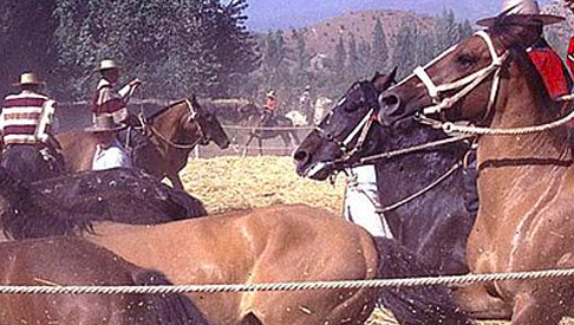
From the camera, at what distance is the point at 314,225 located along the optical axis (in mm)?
5264

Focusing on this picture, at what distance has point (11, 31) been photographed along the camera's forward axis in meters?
29.1

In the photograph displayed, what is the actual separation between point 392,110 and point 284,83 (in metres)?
44.9

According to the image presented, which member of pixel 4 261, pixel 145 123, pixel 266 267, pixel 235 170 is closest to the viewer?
pixel 4 261

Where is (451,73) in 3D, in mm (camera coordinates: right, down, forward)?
(884, -475, 5341)

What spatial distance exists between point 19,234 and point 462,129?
2533 millimetres

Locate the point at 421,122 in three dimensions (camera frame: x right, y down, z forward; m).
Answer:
(0.73, -0.22, 5.41)

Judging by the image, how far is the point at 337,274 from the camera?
514cm

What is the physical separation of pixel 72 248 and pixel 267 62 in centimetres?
5951

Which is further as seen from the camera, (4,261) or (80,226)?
(80,226)

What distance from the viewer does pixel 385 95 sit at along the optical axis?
5.33 m

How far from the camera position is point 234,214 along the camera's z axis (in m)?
5.35

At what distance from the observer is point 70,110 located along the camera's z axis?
2770 cm

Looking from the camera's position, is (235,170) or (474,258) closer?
(474,258)

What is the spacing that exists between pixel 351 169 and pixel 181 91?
23125 mm

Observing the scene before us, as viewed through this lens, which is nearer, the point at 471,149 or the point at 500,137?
the point at 500,137

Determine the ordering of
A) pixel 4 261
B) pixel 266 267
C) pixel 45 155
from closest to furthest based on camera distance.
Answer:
1. pixel 4 261
2. pixel 266 267
3. pixel 45 155

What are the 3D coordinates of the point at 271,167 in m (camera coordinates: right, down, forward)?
(-0.26, 0.08, 16.79)

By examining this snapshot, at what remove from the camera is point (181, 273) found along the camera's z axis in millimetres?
4997

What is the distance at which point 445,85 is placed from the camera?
17.4 ft

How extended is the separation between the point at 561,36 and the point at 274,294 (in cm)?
2175

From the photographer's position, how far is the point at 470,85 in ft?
17.4

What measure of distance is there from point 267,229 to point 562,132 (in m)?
1.72
